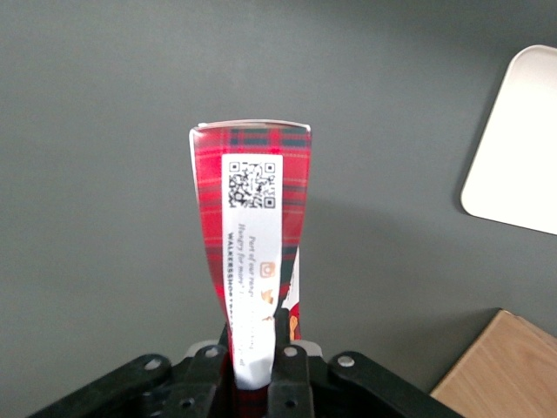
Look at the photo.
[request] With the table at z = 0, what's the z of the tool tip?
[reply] 16.1 in
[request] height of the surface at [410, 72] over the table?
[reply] 0.0 in
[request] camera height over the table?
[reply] 21.8 in
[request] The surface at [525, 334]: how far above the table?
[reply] 2.9 in
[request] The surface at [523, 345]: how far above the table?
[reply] 3.3 in
